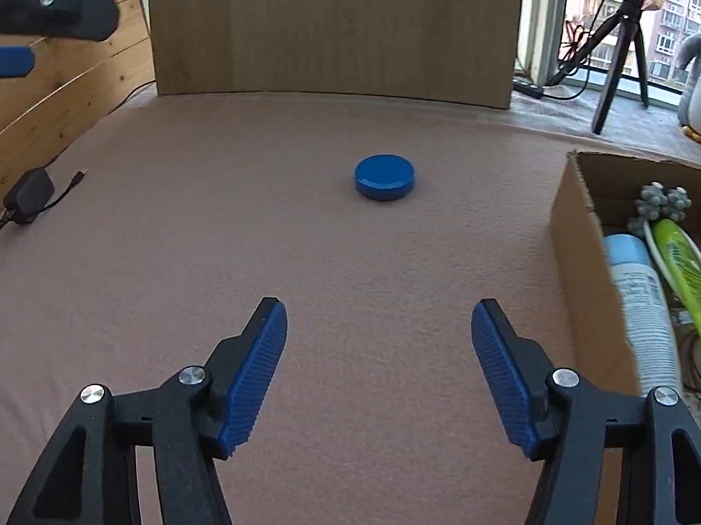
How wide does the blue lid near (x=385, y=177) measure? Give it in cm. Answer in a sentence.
The real-world width of the blue lid near (x=385, y=177) is close to 4.8cm.
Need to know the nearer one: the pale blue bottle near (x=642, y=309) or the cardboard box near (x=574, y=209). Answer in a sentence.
Of the pale blue bottle near (x=642, y=309) and the cardboard box near (x=574, y=209), the lower depth value goes to the pale blue bottle.
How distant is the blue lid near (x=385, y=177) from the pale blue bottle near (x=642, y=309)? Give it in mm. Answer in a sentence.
In the real scene, the pale blue bottle near (x=642, y=309) and the blue lid near (x=385, y=177) are separated by 210mm, point to point.
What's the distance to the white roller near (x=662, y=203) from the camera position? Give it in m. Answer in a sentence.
From the lens, the white roller near (x=662, y=203) is about 0.208m away.
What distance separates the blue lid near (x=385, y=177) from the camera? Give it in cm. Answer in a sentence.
The z-distance from the camera to the blue lid near (x=385, y=177) is 29.3cm.
